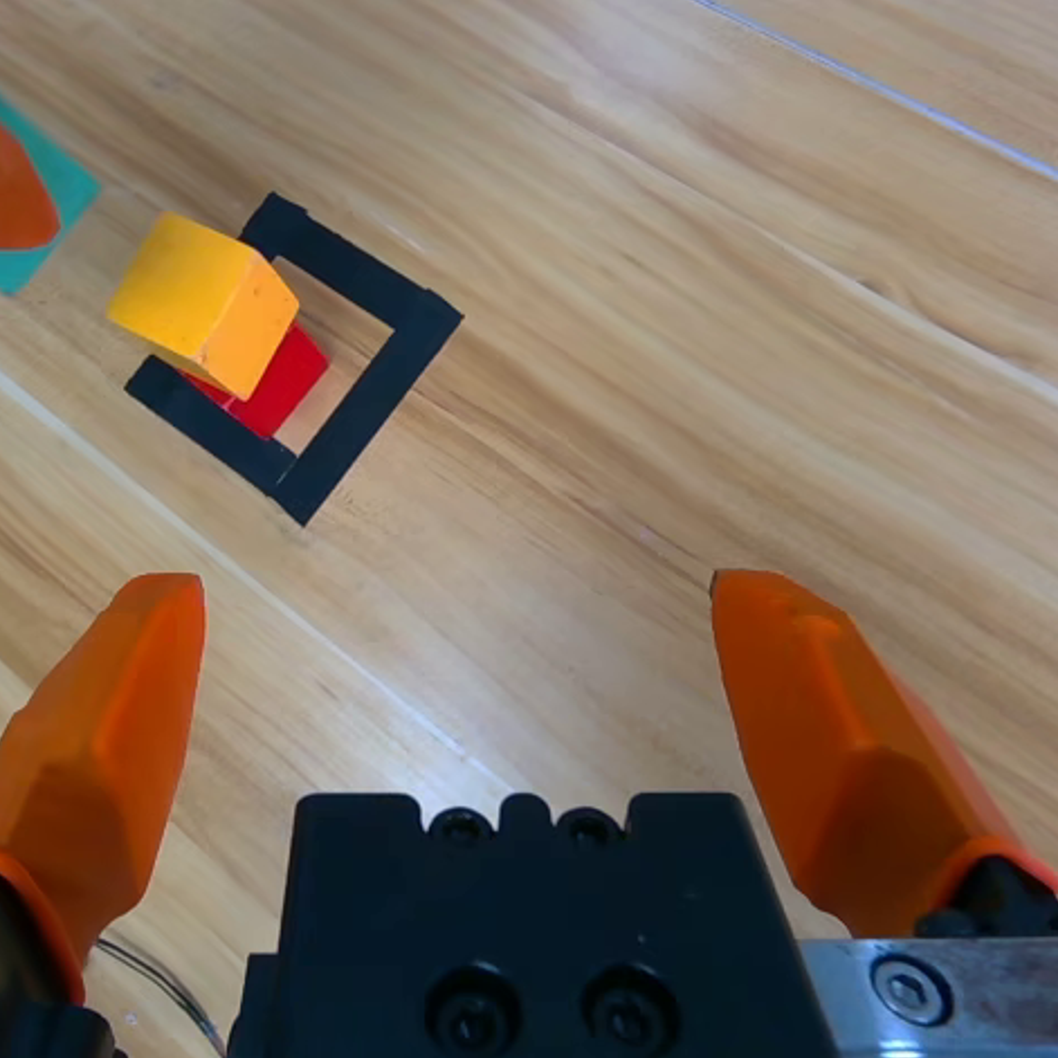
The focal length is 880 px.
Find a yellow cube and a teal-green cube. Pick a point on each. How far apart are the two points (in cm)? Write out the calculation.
Yellow cube: pixel (203, 297), depth ≈ 27.3 cm
Teal-green cube: pixel (7, 270), depth ≈ 23.0 cm
Offset across the image ≈ 4.1 cm
Depth offset = 27.3 − 23.0 = 4.3 cm
Straight-line distance = √(offset across the image² + depth offset²) = √(4.1² + 4.3²) = 5.9 cm
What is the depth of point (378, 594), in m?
0.331
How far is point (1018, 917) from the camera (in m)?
0.083
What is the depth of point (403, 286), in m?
0.347
